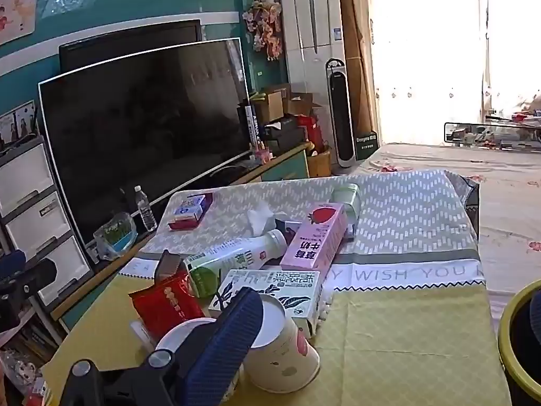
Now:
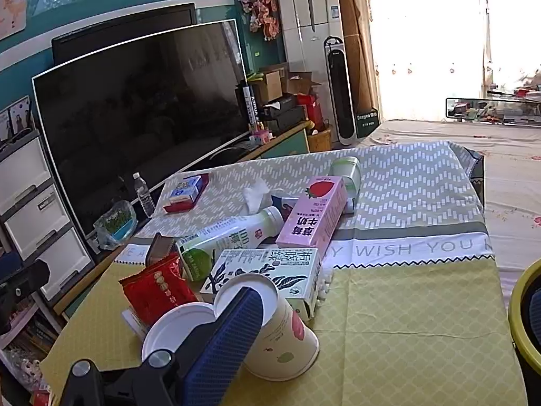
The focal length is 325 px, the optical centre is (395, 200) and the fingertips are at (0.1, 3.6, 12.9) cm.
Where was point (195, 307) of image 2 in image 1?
[202, 321]
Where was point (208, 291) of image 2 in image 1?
[216, 308]
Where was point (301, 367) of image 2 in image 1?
[303, 381]
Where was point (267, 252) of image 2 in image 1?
[272, 274]
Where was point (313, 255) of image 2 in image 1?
[316, 278]
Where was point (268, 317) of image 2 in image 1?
[274, 332]
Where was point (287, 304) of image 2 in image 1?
[292, 322]
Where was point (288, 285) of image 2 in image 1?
[293, 305]
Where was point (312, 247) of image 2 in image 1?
[315, 270]
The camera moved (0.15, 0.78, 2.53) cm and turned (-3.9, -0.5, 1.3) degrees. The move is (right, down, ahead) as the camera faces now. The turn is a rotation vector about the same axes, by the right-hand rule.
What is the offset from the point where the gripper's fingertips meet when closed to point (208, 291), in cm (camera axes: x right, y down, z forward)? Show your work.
Match in image 1: (216, 308)
Lens distortion: large, but it has little effect on this depth
Without the rotation = (216, 308) rotated by (3.9, 0.5, -1.3) degrees = (225, 287)
Disparity in x = 225 - 208 = 17 px
Pixels from centre = 225 - 395 = -170 px
Depth = (focal length · move right - pixels from centre · move ahead) / disparity = (325 · 0.15 - (-170) · 2.53) / 17 = (48.75 - (-430.1)) / 17 = 478.85 / 17 = 28.2 cm
Right of the camera ≈ -19.1 cm
Down from the camera ≈ 9.2 cm
From the fingertips = (right, down, depth) - fingertips = (-19.1, 9.2, 28.2) - (0.1, 3.6, 12.9) = (-19.2, 5.6, 15.3) cm
If I closed now, would that point be between the fingertips? no
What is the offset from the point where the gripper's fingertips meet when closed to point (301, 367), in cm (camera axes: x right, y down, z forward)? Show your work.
Match in image 1: (303, 381)
Lens distortion: too large to triangulate
Depth by eye ≈ 24.3 cm
Right of the camera ≈ -8.1 cm
Down from the camera ≈ 14.3 cm
From the fingertips = (right, down, depth) - fingertips = (-8.1, 14.3, 24.3) - (0.1, 3.6, 12.9) = (-8.2, 10.7, 11.4) cm
If I closed now, would that point be between the fingertips? no
